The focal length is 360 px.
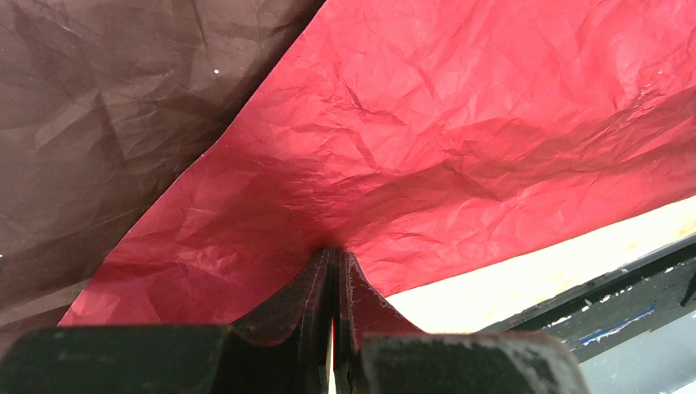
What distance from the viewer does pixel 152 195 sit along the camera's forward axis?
4.22 inches

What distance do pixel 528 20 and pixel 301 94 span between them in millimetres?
79

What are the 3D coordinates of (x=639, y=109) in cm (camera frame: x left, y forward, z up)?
(-12.9, 15.7, 4.0)

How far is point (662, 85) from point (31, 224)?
0.774 ft

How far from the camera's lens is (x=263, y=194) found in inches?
4.62

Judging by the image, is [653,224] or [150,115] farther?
[653,224]

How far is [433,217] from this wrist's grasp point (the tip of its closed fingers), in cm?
4.8

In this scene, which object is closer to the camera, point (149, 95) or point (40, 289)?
point (149, 95)

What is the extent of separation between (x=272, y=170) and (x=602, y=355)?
43.4 cm

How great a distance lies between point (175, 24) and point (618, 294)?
36.9 centimetres

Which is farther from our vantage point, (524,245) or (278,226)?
(524,245)

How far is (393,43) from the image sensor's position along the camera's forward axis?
0.103m

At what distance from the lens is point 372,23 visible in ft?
0.320

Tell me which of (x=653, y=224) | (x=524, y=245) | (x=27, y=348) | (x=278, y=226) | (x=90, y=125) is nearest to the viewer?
(x=27, y=348)

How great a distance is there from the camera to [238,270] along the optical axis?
5.39 inches

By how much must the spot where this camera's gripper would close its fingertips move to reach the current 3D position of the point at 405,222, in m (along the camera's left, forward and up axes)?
(-0.030, 0.007, 0.014)

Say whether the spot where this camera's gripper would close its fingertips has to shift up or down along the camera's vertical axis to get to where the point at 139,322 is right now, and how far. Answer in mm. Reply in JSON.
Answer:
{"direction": "down", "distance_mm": 20}

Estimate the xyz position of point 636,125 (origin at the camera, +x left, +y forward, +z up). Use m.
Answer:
(-0.134, 0.165, 0.034)

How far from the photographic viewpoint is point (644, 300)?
0.331m

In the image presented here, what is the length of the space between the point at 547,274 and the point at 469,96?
0.170 metres

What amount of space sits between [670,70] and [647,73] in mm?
13

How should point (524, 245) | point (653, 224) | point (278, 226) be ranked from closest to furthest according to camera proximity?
1. point (278, 226)
2. point (524, 245)
3. point (653, 224)

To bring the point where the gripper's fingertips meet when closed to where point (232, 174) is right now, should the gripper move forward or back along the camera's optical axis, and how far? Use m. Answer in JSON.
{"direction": "back", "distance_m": 0.039}

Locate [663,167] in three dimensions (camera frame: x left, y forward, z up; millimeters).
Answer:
(-176, 198, 17)

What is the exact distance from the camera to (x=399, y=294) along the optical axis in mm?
189

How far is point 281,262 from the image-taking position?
0.469ft

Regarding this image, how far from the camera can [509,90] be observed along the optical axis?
126 millimetres
